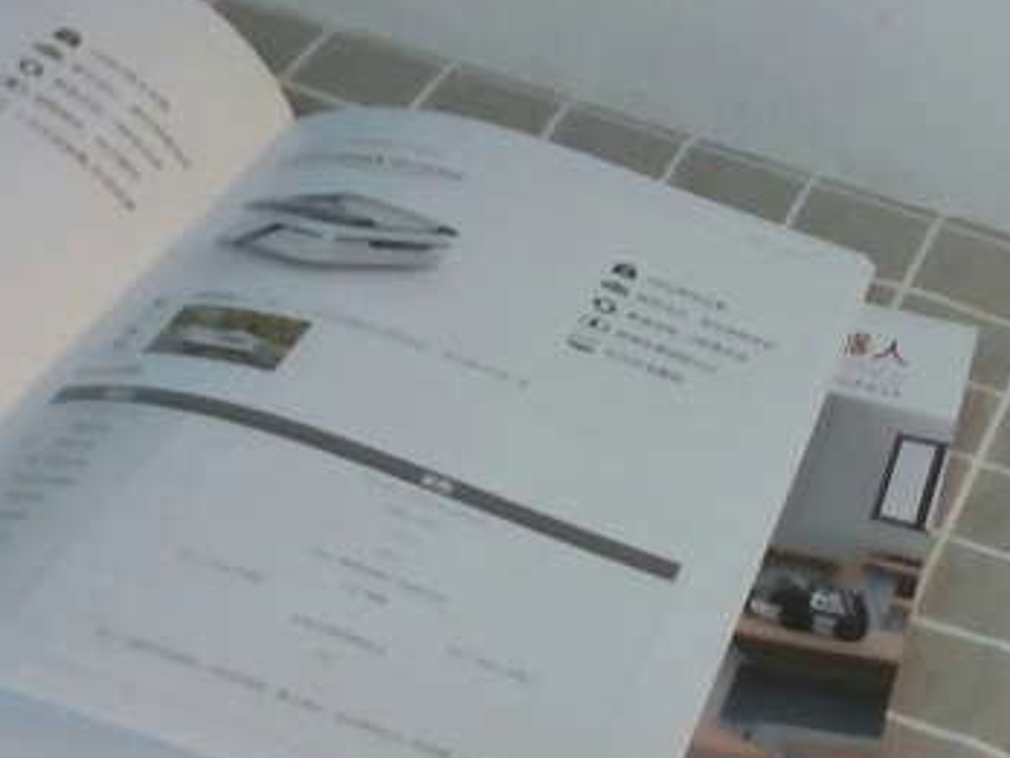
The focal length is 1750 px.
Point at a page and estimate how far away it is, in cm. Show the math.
Location: (387, 518)
Edge pixels: (74, 367), (746, 591)
Size in the image = √((746 − 74)² + (591 − 367)²) = 708 px
Real size ≈ 19.7 cm
Depth = focal length × real size / size in the image = 1750 × 19.7 / 708 = 48.7 cm
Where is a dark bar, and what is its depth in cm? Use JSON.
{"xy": [230, 413], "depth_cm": 47.6}
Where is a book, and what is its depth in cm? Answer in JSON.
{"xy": [320, 480], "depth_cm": 46.4}
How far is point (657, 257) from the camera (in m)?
0.57
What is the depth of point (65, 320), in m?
0.50
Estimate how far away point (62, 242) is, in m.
0.52
